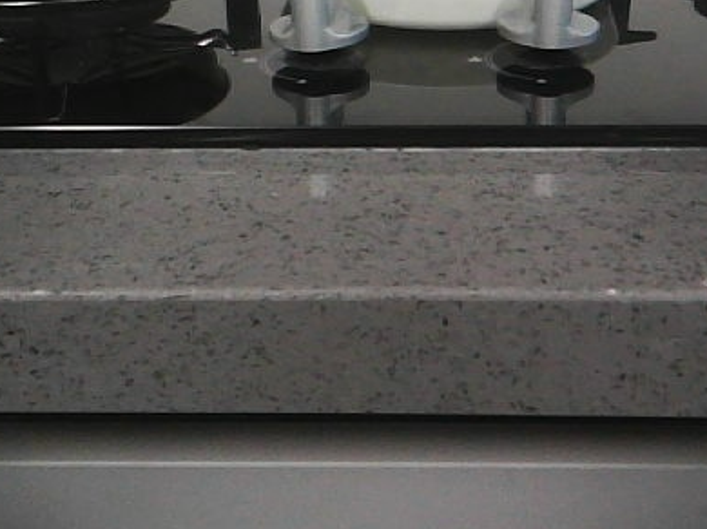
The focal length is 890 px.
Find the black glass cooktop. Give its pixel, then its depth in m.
(247, 58), 0.842 m
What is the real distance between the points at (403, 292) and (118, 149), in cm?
13.2
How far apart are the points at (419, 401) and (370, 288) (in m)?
0.037
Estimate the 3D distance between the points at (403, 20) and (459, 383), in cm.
19.6
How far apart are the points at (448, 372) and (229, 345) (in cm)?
5.9
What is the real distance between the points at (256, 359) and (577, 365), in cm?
8.6
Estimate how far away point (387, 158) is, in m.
0.309
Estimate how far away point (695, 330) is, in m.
0.234
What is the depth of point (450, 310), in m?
0.233
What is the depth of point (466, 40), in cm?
40.0
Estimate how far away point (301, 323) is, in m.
0.236
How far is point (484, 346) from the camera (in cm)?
23.7
